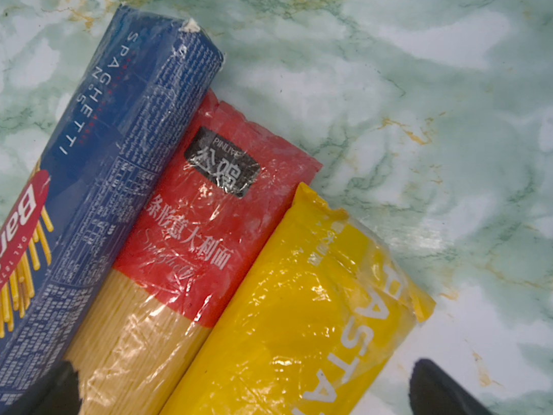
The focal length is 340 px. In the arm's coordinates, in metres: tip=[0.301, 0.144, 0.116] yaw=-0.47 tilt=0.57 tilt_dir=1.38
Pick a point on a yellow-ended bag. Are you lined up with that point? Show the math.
Yellow-ended bag: at (325, 308)
Where the gripper would land: (265, 304)
Error right in the image ≈ 0.029 m
Error up in the image ≈ 0.000 m
Image right, in the arm's axes = (cos(yaw), sin(yaw)) = (cos(-0.47), sin(-0.47)) = (0.892, -0.453)
Image up, in the arm's axes = (-sin(yaw), cos(yaw)) = (0.453, 0.892)
Move = error right × image right + error up × image up = 0.029 × (0.892, -0.453) + 0.000 × (0.453, 0.892) = (0.026, -0.013) m
Goal = tip + move = (0.301, 0.144) + (0.026, -0.013) = (0.327, 0.131) m
Distance to move = √(0.026² + (-0.013)²) = 0.029 m
Lined up (within 0.02 m)? 0.029 ≥ 0.02, so no
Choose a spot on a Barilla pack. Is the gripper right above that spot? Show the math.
Barilla pack: at (156, 63)
Where the gripper would land: (265, 304)
Error right in the image ≈ -0.049 m
Error up in the image ≈ 0.109 m
Image right, in the arm's axes = (cos(yaw), sin(yaw)) = (cos(-0.47), sin(-0.47)) = (0.892, -0.453)
Image up, in the arm's axes = (-sin(yaw), cos(yaw)) = (0.453, 0.892)
Move = error right × image right + error up × image up = -0.049 × (0.892, -0.453) + 0.109 × (0.453, 0.892) = (0.006, 0.119) m
Goal = tip + move = (0.301, 0.144) + (0.006, 0.119) = (0.307, 0.263) m
Distance to move = √(0.006² + 0.119²) = 0.119 m
Lined up (within 0.02 m)? 0.119 ≥ 0.02, so no
